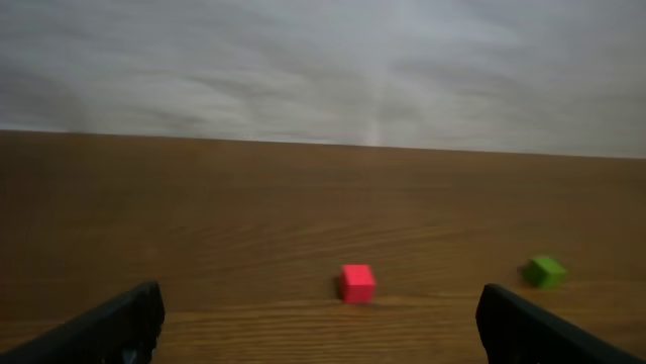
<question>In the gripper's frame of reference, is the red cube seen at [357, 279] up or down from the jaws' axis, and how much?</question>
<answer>The up/down move of the end effector in its own frame that lines it up with the red cube seen at [357, 279] is 0.150 m down.</answer>
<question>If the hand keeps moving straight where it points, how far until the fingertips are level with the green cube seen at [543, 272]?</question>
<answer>About 0.228 m, forward only.</answer>
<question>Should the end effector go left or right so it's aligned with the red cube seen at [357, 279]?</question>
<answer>The answer is right.</answer>
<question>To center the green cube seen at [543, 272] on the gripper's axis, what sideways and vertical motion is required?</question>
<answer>The gripper should go 0.243 m to the right and 0.180 m down.</answer>
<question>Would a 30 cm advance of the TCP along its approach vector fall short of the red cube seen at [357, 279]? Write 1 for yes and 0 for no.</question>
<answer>0</answer>
